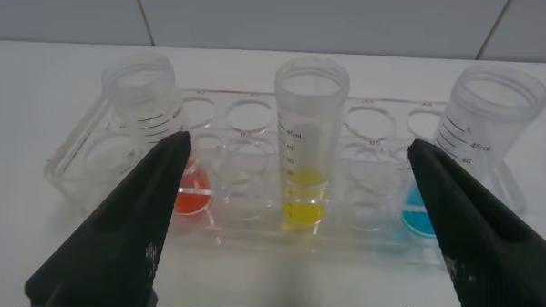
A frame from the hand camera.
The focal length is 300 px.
> How far does the spot at pixel [434, 268] lie from the point of view of this shot?
(A) 10.9 inches
(B) 7.4 inches
B
> Does the spot at pixel [362, 270] fall at a range of less than 5 inches from the camera?
(A) No
(B) Yes
A
> Estimate the distance between the camera and the spot at pixel [109, 55].
(A) 31.7 inches
(B) 143.2 inches
(C) 67.4 inches
(D) 14.9 inches
D
> Going by depth from the camera, is the spot at pixel [157, 248] the nearer one relative to the spot at pixel [7, 201]?
(A) No
(B) Yes
B
> Which is more close to camera, the spot at pixel [69, 230] or the spot at pixel [340, 25]?
(A) the spot at pixel [69, 230]
(B) the spot at pixel [340, 25]
A
> What's the distance between the spot at pixel [7, 201] and the spot at pixel [340, 25]?
(A) 14.2 inches
(B) 29.2 inches
A
